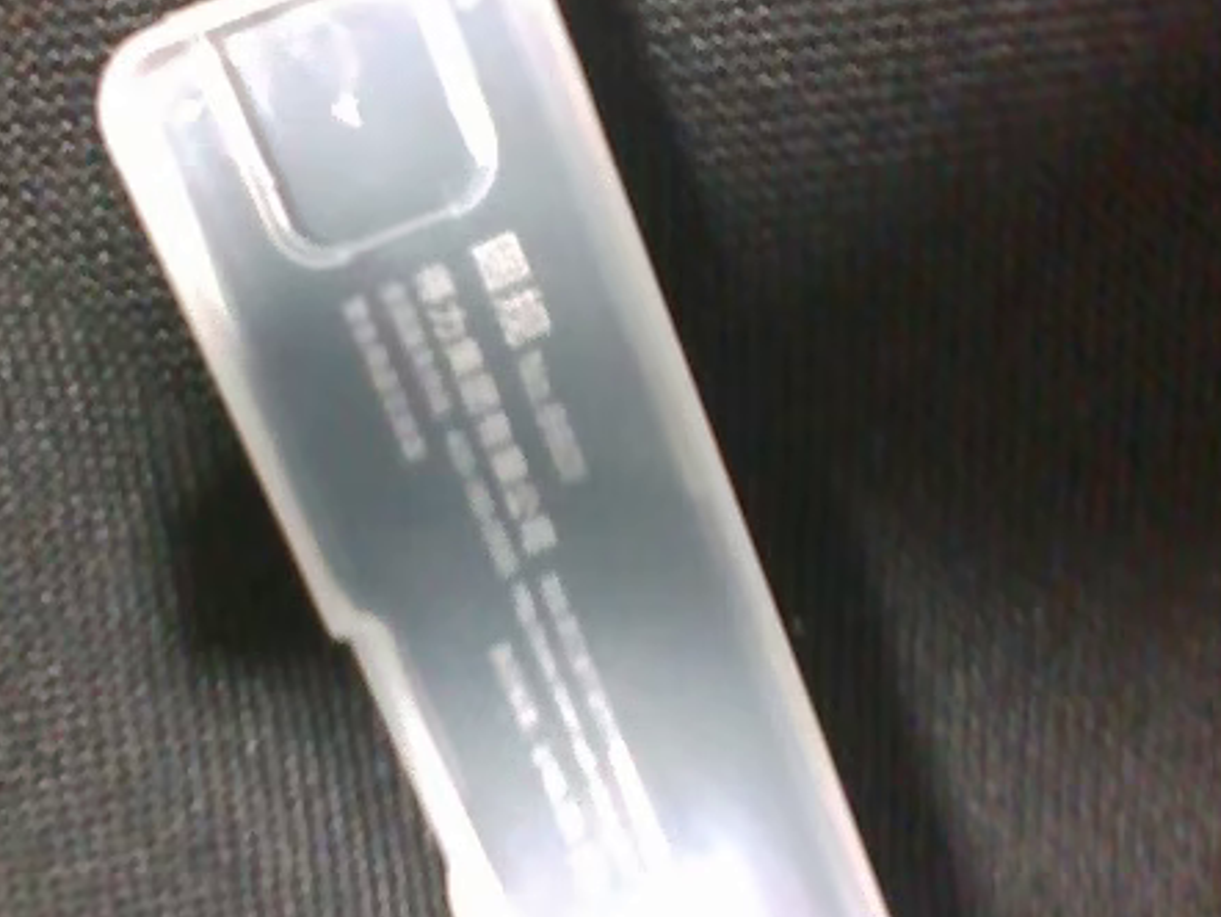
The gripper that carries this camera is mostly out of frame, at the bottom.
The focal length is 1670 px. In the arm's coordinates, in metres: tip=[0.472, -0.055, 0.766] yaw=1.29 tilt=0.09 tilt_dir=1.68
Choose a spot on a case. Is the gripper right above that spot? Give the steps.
Case: at (506, 562)
Going straight down, the gripper lands at: (551, 806)
Gap right in the picture ≈ -0.003 m
Gap up in the picture ≈ 0.021 m
Picture right, in the arm's axes = (cos(yaw), sin(yaw)) = (cos(1.29), sin(1.29)) = (0.277, 0.961)
Picture up, in the arm's axes = (-sin(yaw), cos(yaw)) = (-0.961, 0.277)
Move = gap right · picture right + gap up · picture up = -0.003 · (0.277, 0.961) + 0.021 · (-0.961, 0.277) = (-0.021, 0.003) m
Goal = tip + move = (0.472, -0.055) + (-0.021, 0.003) = (0.451, -0.052) m
Length of the move = √((-0.021)² + 0.003²) = 0.021 m
Lined up (within 0.02 m)? 0.021 ≥ 0.02, so no
